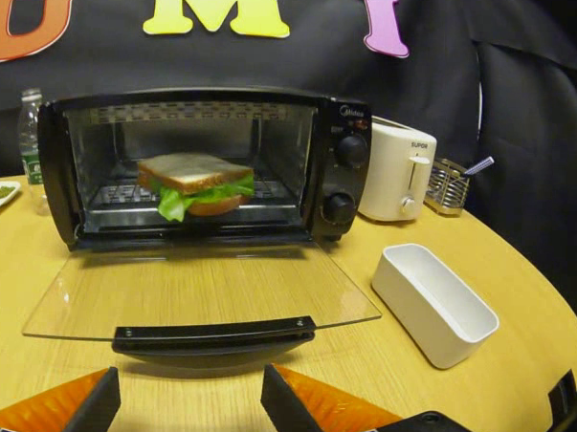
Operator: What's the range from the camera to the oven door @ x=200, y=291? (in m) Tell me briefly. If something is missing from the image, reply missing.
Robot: 0.26 m.
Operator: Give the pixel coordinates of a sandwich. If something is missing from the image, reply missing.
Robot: x=195, y=183
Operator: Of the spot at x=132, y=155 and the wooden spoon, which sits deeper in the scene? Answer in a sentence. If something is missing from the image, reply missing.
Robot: missing
